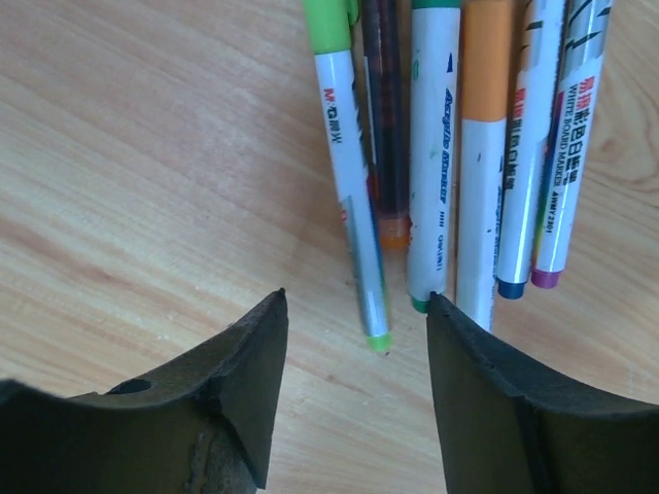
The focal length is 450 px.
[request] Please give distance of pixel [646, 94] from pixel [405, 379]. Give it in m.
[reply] 0.128 m
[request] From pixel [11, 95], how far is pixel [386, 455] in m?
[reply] 0.191 m
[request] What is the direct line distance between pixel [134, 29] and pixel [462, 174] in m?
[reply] 0.102 m
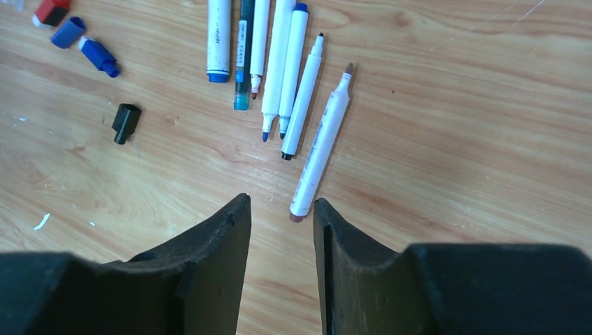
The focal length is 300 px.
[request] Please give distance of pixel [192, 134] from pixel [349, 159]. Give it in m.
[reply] 0.124 m
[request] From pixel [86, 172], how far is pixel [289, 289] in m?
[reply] 0.216 m
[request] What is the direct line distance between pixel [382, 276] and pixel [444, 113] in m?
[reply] 0.165 m
